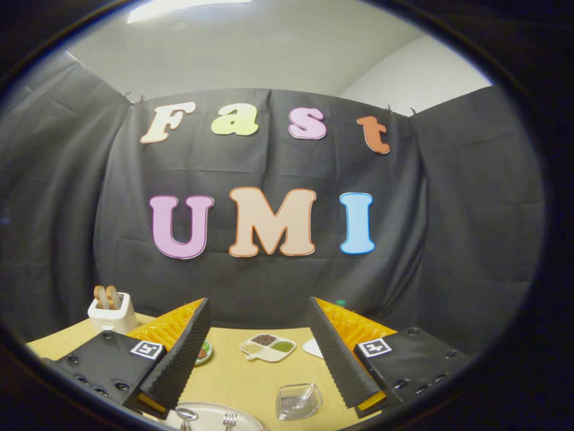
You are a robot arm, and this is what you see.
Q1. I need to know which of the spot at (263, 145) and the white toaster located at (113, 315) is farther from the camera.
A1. the spot at (263, 145)

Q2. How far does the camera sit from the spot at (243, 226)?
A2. 73.7 cm

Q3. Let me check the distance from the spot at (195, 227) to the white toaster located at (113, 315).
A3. 49.7 cm

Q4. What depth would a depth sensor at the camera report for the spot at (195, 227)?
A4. 71.0 cm

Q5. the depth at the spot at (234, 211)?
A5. 74.1 cm

